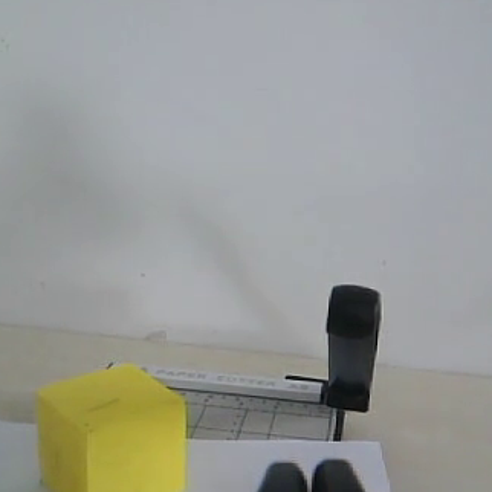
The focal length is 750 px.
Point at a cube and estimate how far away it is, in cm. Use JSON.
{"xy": [110, 425], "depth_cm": 39.5}
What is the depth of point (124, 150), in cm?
64.7
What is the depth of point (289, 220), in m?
0.654
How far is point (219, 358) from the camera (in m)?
0.693
